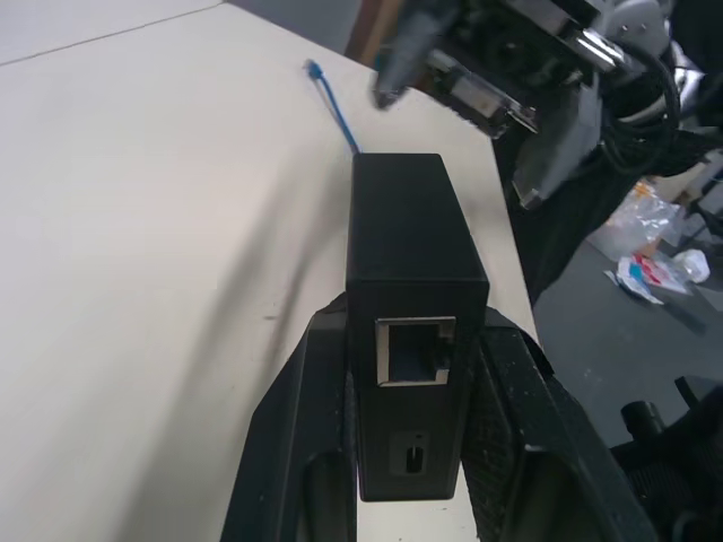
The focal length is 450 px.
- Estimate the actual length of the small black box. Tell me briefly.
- Probably 3.1 inches.
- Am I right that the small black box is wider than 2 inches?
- Nope
